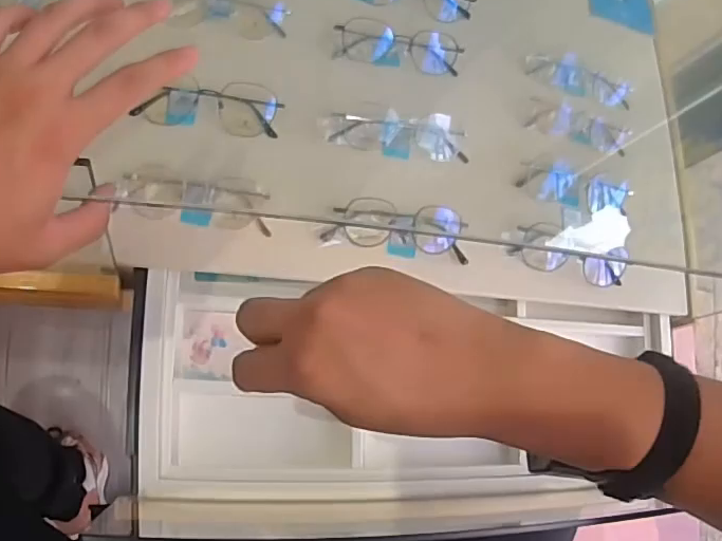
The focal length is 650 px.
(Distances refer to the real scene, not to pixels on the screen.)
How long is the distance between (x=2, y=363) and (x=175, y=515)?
29.33 inches

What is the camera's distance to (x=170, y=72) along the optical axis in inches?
12.13

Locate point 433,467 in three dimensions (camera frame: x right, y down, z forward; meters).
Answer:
(0.063, 0.173, 0.550)

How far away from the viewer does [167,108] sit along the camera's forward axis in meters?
0.536

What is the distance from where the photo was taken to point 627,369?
0.298 meters

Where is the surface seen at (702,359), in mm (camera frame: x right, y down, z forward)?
(1117, 281, 1906)

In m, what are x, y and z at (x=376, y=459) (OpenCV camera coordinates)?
(0.012, 0.165, 0.553)

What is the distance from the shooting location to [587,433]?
292mm

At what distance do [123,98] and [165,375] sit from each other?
0.277m

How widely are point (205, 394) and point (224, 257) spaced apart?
0.116 metres

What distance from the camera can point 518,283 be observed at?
61.1cm

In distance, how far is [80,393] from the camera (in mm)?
1063

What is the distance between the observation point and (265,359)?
31.2 cm

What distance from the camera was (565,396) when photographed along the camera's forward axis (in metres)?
0.294

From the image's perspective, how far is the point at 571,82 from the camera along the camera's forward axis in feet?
2.216

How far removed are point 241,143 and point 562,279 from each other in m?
0.334

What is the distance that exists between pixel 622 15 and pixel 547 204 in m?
0.316
